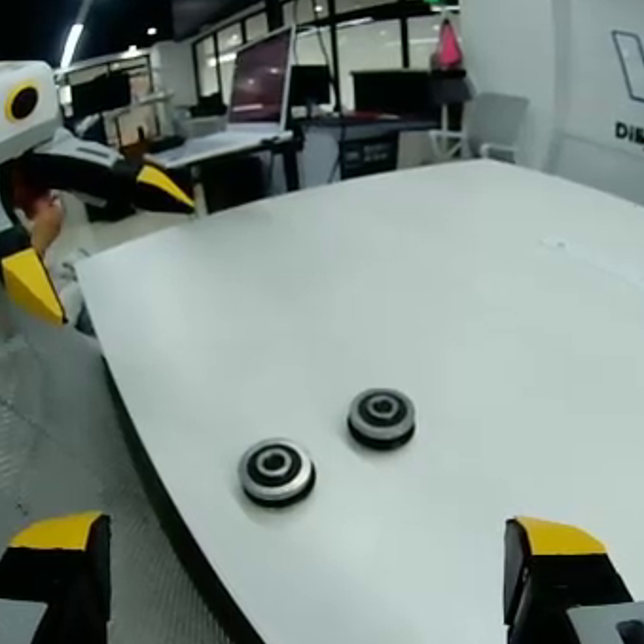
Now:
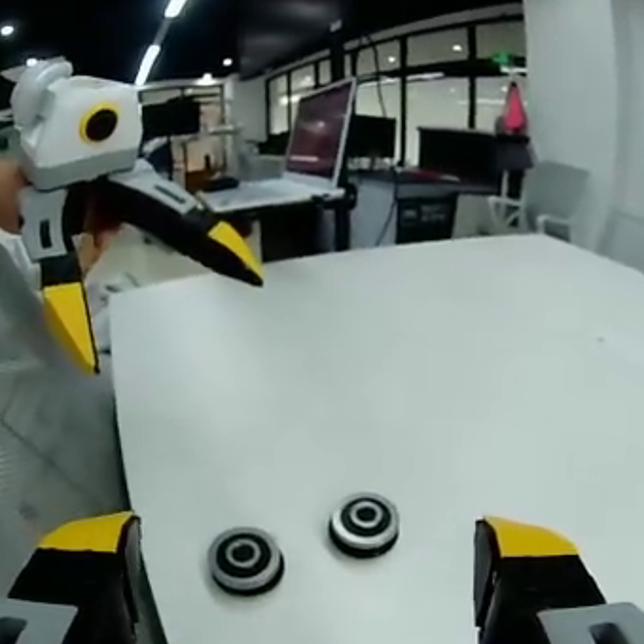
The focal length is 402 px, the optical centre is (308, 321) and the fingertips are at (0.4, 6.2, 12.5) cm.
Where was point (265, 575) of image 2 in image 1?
[299, 482]
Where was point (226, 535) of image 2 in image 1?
[254, 448]
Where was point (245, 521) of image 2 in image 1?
[269, 434]
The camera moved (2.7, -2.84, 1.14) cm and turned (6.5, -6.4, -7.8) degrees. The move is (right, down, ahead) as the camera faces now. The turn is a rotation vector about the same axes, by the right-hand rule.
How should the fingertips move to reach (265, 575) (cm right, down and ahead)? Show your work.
In image 1: (299, 482)
Lens distortion: too large to triangulate
Depth ≈ 18.4 cm
Right of the camera ≈ -2.3 cm
Down from the camera ≈ 13.6 cm
From the fingertips = (right, down, depth) - fingertips = (-2.3, 13.6, 18.4) - (0.4, 6.2, 12.5) = (-2.7, 7.4, 5.9) cm
Is that point where the fingertips would close? no
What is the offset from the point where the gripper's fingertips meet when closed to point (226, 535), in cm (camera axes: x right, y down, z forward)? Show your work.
In image 1: (254, 448)
Lens distortion: too large to triangulate
Depth ≈ 20.8 cm
Right of the camera ≈ -4.8 cm
Down from the camera ≈ 12.5 cm
From the fingertips = (right, down, depth) - fingertips = (-4.8, 12.5, 20.8) - (0.4, 6.2, 12.5) = (-5.2, 6.3, 8.3) cm
Is that point where the fingertips would close? no
